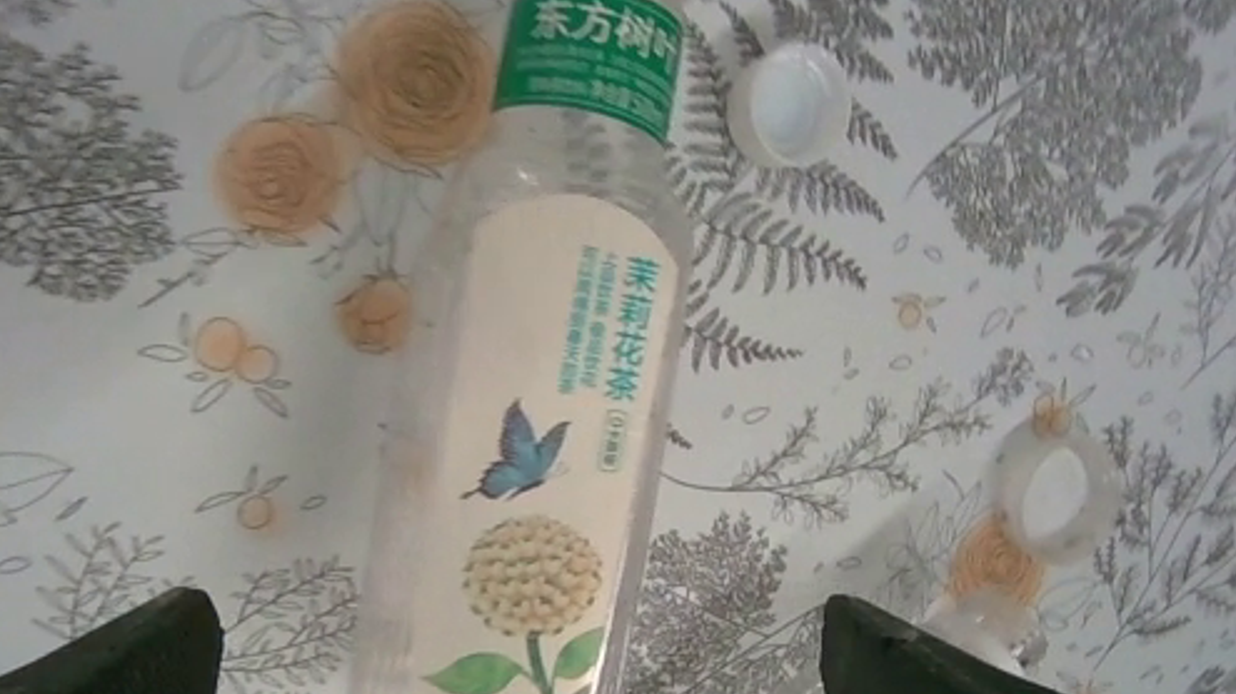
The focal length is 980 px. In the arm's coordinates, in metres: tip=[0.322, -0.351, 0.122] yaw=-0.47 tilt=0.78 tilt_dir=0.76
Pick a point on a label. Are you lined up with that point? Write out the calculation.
Label: at (593, 48)
Where the gripper would land if lowered vertically: (434, 544)
Gap right in the picture ≈ 0.038 m
Gap up in the picture ≈ 0.102 m
Picture right, in the arm's axes = (cos(yaw), sin(yaw)) = (cos(-0.47), sin(-0.47)) = (0.892, -0.453)
Picture up, in the arm's axes = (-sin(yaw), cos(yaw)) = (0.453, 0.892)
Move = gap right · picture right + gap up · picture up = 0.038 · (0.892, -0.453) + 0.102 · (0.453, 0.892) = (0.080, 0.074) m
New position = tip + move = (0.322, -0.351) + (0.080, 0.074) = (0.402, -0.277) m
Distance to move = √(0.080² + 0.074²) = 0.109 m
Lined up (within 0.02 m)? 0.109 ≥ 0.02, so no
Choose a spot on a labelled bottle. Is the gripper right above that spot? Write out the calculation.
Labelled bottle: at (553, 263)
Where the gripper would land if lowered vertically: (434, 544)
Gap right in the picture ≈ 0.025 m
Gap up in the picture ≈ 0.057 m
Picture right, in the arm's axes = (cos(yaw), sin(yaw)) = (cos(-0.47), sin(-0.47)) = (0.892, -0.453)
Picture up, in the arm's axes = (-sin(yaw), cos(yaw)) = (0.453, 0.892)
Move = gap right · picture right + gap up · picture up = 0.025 · (0.892, -0.453) + 0.057 · (0.453, 0.892) = (0.048, 0.040) m
New position = tip + move = (0.322, -0.351) + (0.048, 0.040) = (0.370, -0.311) m
Distance to move = √(0.048² + 0.040²) = 0.062 m
Lined up (within 0.02 m)? 0.062 ≥ 0.02, so no
